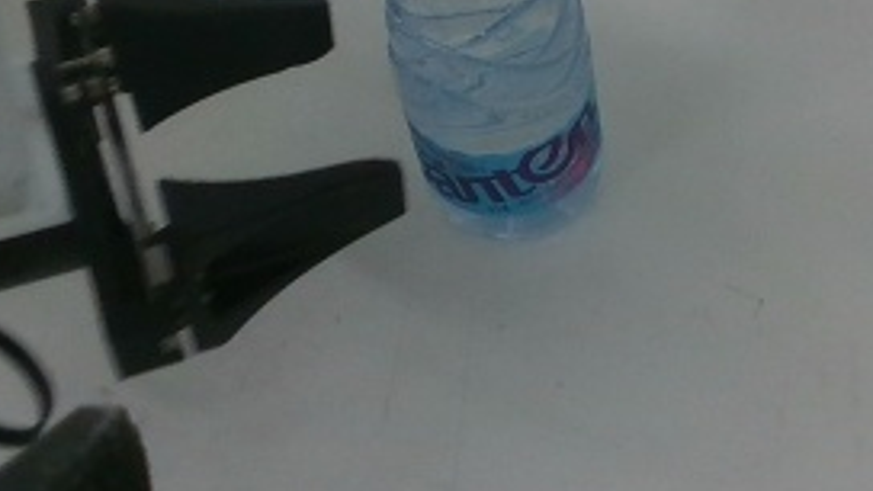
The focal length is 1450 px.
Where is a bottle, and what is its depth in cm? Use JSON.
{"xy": [489, 36], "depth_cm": 43.3}
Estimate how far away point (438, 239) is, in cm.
52.9
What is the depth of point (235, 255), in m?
0.41
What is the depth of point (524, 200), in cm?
49.8
